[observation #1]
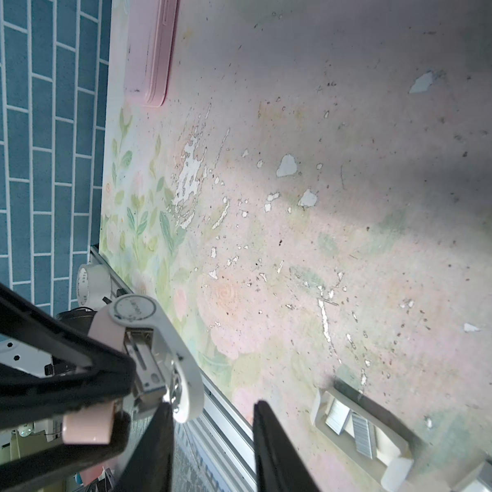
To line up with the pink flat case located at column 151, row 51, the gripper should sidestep left.
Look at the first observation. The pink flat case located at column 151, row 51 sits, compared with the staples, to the left in the photo.
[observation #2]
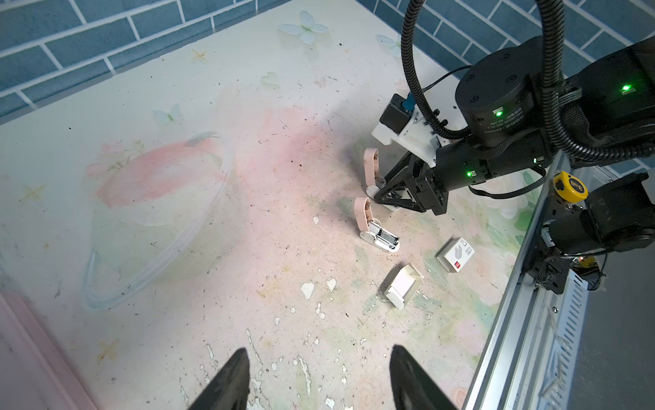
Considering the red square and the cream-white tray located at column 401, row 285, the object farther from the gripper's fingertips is the red square.
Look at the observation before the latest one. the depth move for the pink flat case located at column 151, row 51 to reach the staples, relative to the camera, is closer
